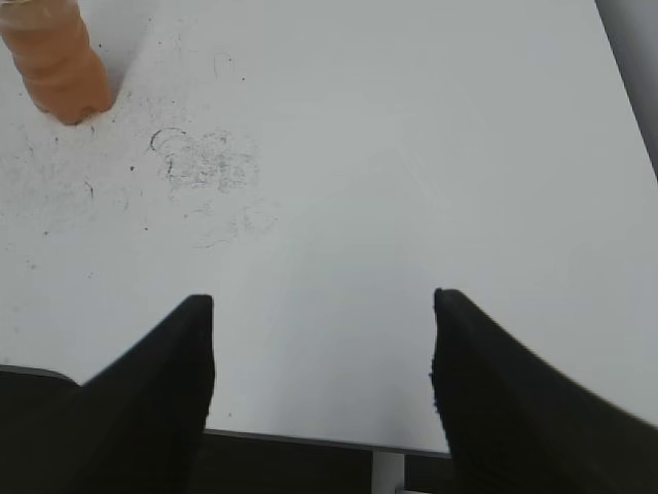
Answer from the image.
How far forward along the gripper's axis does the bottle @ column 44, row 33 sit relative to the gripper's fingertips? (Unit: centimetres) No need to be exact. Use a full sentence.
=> The forward offset of the bottle @ column 44, row 33 from the gripper's fingertips along the approach axis is 26 centimetres.
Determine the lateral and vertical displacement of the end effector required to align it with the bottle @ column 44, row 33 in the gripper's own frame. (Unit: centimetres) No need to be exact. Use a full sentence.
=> The sideways and vertical offset from the gripper's axis to the bottle @ column 44, row 33 is 18 centimetres to the left and 5 centimetres up.
